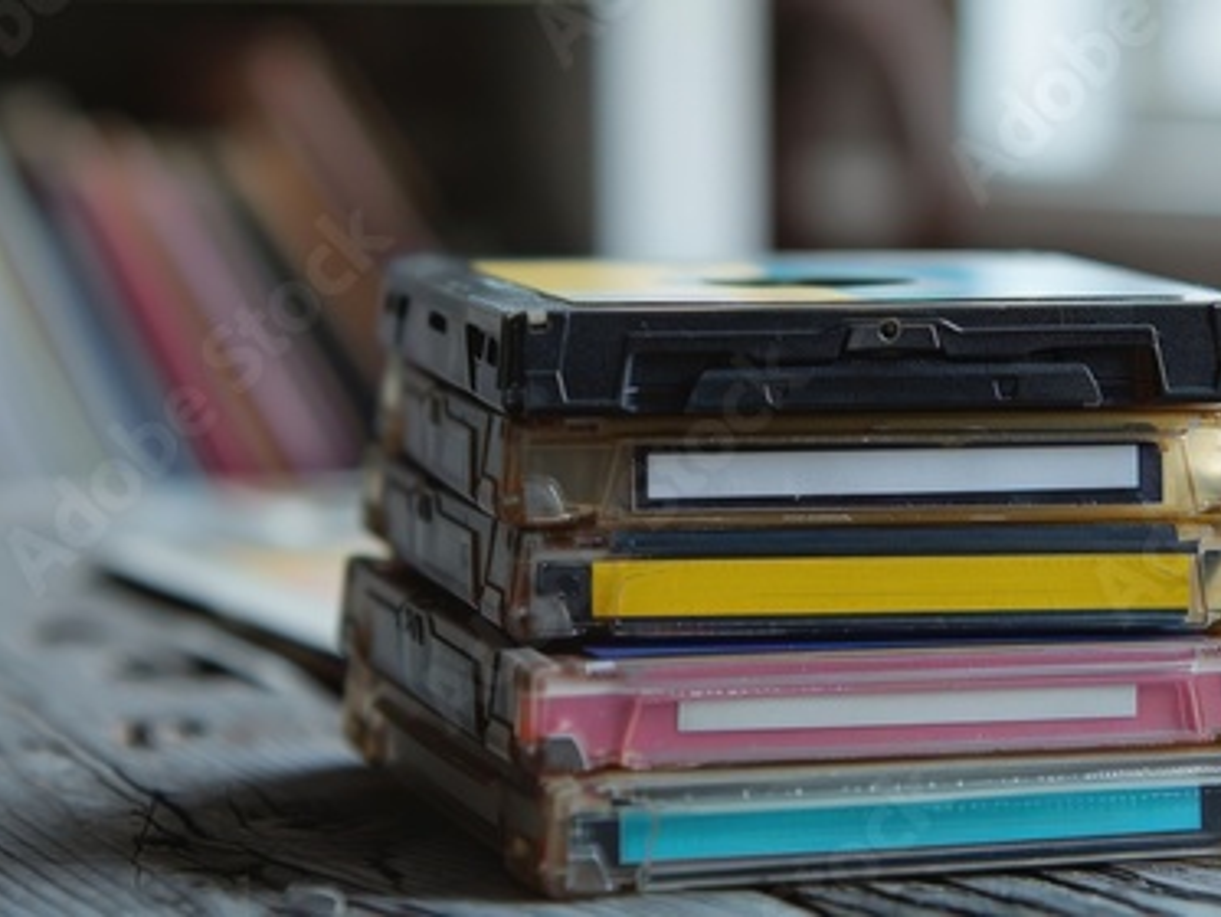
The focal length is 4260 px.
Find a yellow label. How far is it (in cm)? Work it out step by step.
Pixel: (892, 587)
Opposite edges: (597, 587), (1186, 581)
Size in pixels = √((1186 - 597)² + (587 - 581)²) = 589 px
Physical size ≈ 8.2 cm
Distance from the camera = focal length · physical size / size in pixels = 4260 · 8.2 / 589 = 59.3 cm
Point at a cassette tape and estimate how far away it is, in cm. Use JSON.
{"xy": [869, 813], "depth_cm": 58.7}
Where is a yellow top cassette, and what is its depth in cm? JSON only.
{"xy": [842, 574], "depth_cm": 58.9}
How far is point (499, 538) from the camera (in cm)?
59.1
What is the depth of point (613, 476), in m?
0.582
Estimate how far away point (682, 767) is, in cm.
58.2
